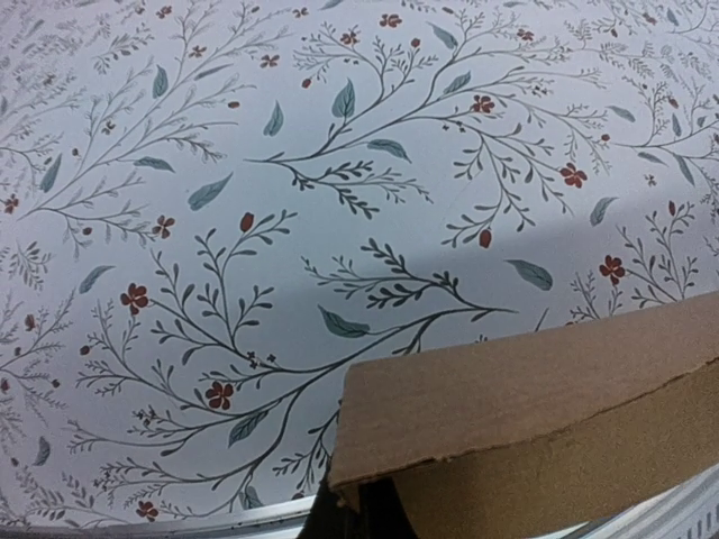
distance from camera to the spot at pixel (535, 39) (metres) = 0.237
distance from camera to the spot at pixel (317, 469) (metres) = 0.177
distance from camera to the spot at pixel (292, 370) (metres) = 0.190
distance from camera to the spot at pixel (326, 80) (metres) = 0.229
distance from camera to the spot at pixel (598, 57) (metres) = 0.234
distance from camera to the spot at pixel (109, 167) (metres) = 0.221
